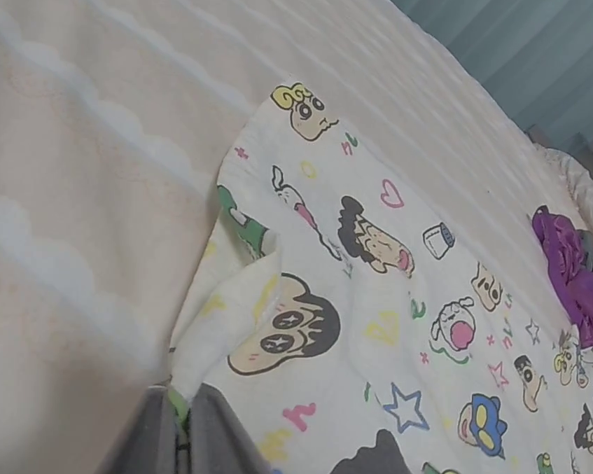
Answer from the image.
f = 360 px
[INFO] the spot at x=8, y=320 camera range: 8.6 cm.
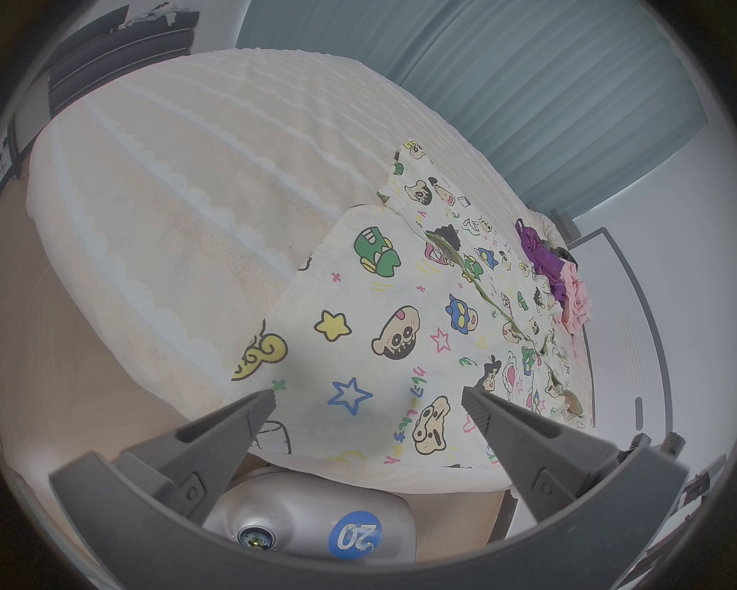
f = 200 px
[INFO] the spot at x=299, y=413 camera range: 10.1 cm.
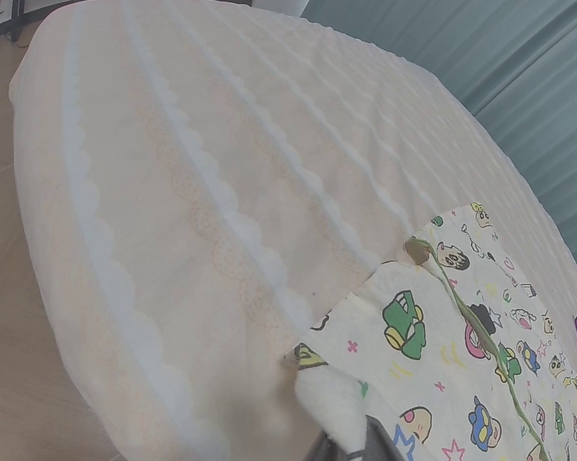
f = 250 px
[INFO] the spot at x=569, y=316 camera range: 33.8 cm.
